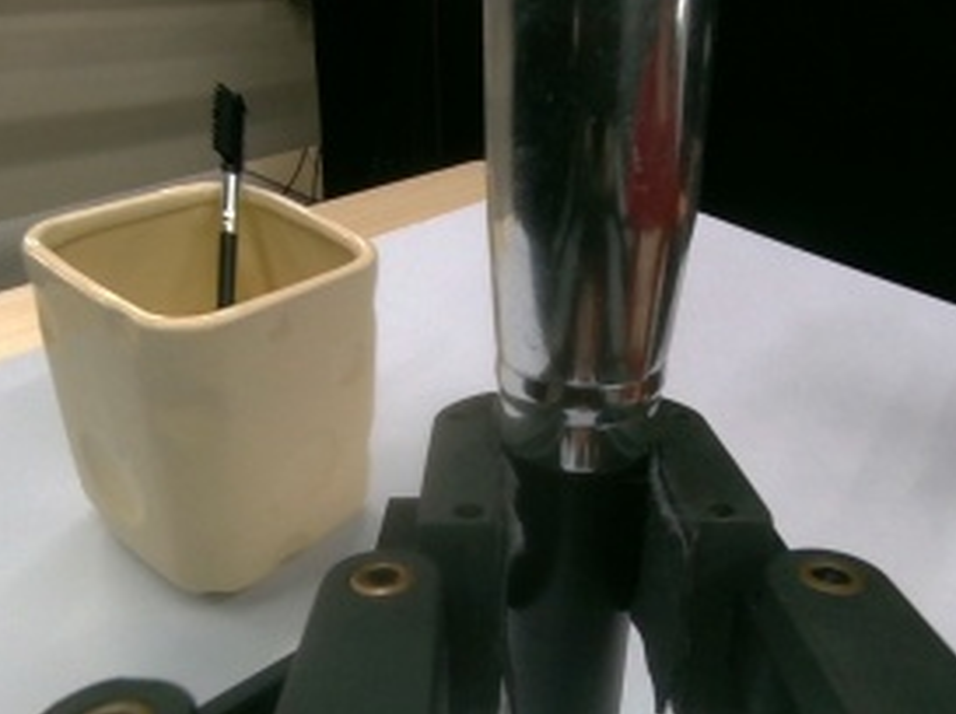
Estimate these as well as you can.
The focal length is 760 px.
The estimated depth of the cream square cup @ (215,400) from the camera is 0.199 m.
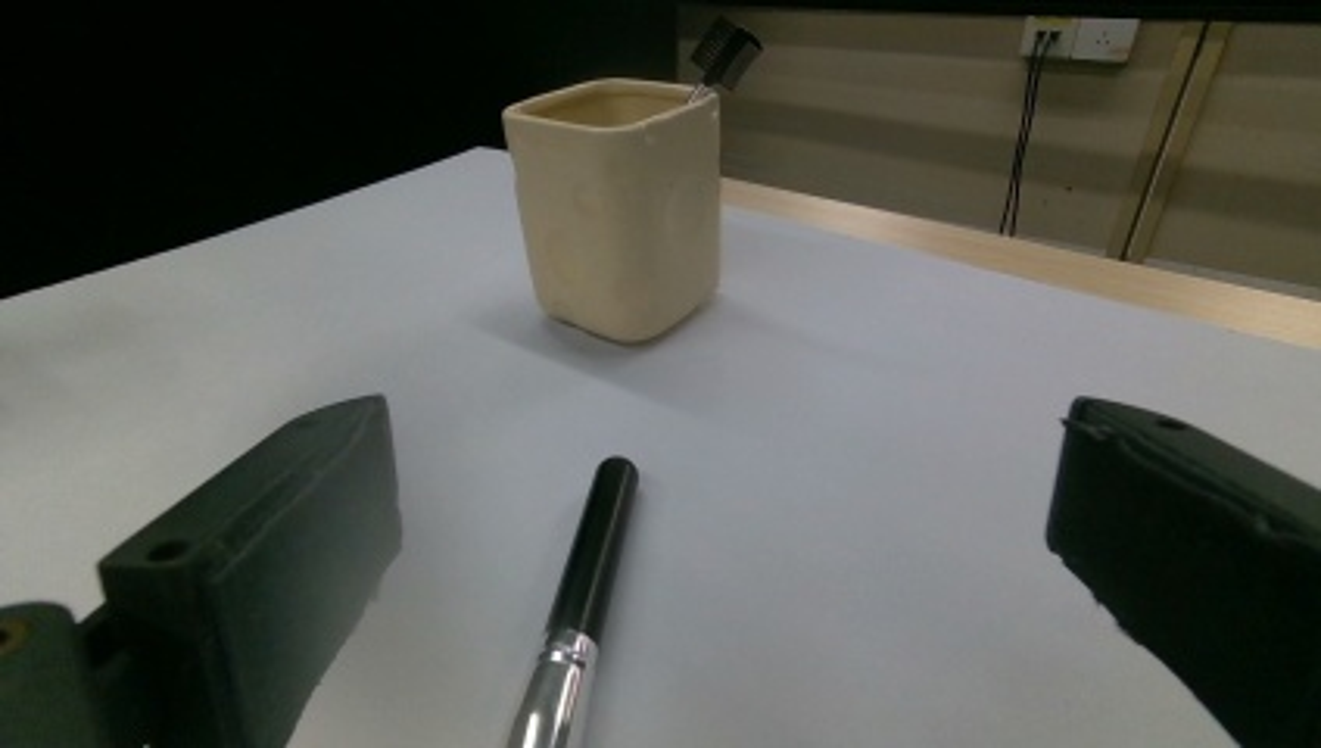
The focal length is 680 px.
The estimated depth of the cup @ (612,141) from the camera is 0.274 m.
